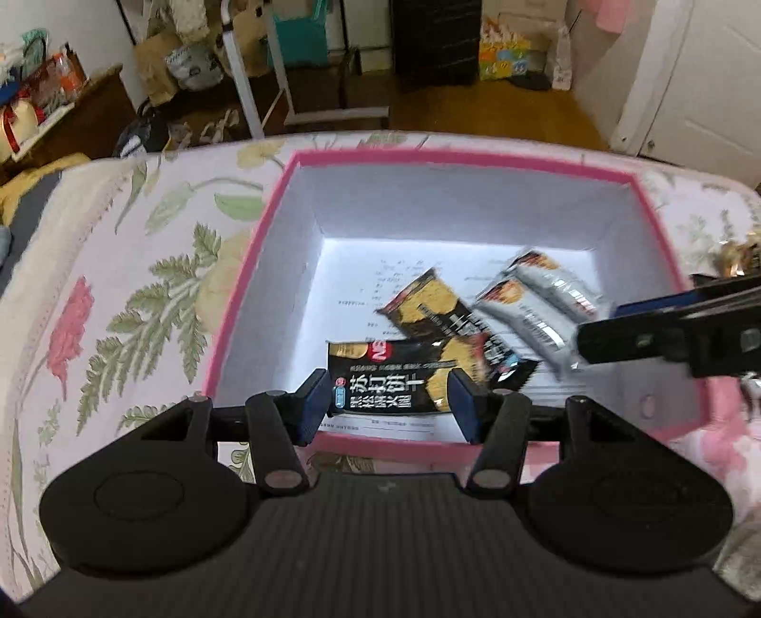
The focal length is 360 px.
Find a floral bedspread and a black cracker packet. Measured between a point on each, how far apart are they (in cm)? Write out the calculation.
Floral bedspread: pixel (122, 346), depth ≈ 30.0 cm
Black cracker packet: pixel (400, 376), depth ≈ 25.1 cm
Gap across the image ≈ 28.9 cm
Depth gap = 30.0 − 25.1 = 4.9 cm
Total distance = √(gap across the image² + depth gap²) = √(28.9² + 4.9²) = 29.3 cm
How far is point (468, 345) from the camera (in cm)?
25.4
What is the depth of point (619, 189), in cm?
24.3
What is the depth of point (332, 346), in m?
0.271
